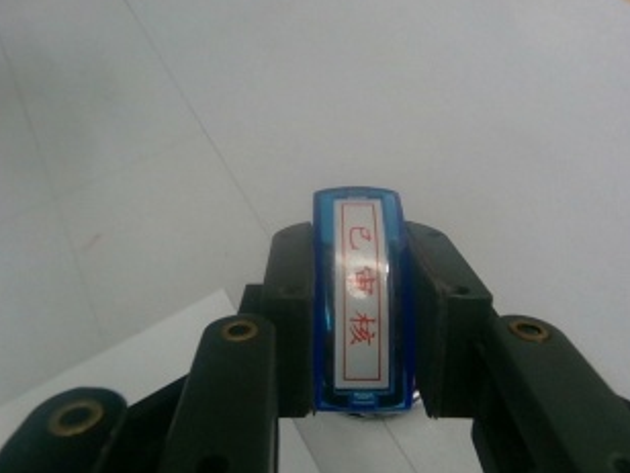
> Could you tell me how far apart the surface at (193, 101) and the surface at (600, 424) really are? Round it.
Looks like 28cm.
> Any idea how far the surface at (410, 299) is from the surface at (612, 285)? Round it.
roughly 17cm
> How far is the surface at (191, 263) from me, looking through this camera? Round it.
The depth is 22cm.
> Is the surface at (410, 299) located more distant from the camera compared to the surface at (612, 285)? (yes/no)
No.
